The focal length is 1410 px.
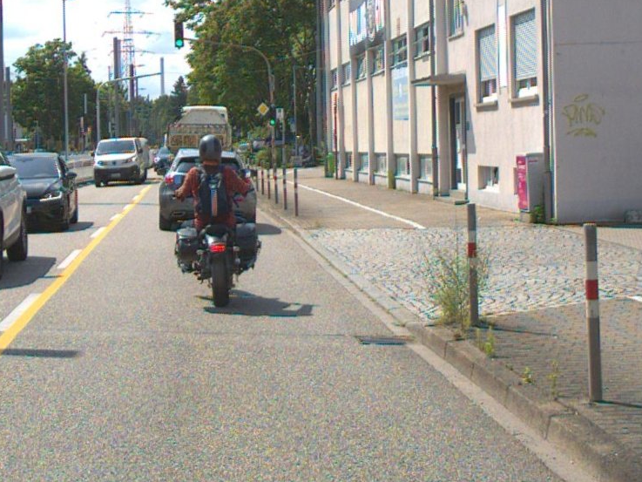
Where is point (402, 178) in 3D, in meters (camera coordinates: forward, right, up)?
(40.88, 2.33, 1.72)

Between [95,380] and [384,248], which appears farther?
[384,248]

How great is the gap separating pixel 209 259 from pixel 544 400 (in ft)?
19.5

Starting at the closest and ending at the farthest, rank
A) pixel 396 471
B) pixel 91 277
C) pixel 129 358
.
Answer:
pixel 396 471 → pixel 129 358 → pixel 91 277

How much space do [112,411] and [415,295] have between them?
6920 millimetres

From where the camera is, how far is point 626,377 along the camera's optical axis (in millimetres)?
9022

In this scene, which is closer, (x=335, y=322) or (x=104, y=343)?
(x=104, y=343)

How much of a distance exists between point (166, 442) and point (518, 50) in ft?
67.3

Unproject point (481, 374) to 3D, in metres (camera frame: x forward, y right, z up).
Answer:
(9.90, 1.09, -0.87)

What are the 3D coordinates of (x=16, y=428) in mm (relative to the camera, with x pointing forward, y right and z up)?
(7757, -1686, -990)

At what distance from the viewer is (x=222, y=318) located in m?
12.9

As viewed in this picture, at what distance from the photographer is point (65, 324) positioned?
12.3m

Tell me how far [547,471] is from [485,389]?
249cm

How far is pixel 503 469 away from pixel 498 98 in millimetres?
21519

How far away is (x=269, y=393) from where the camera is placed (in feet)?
29.8

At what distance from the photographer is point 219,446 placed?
7.43 metres

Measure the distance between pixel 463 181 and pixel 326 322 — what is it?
20.5 meters

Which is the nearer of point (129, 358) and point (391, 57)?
point (129, 358)

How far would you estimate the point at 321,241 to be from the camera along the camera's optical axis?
23220 mm

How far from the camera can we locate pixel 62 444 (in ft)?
24.1

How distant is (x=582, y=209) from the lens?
79.0 ft

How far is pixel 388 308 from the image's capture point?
46.2 ft

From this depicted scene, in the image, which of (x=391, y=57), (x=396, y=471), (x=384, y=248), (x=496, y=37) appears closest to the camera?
(x=396, y=471)
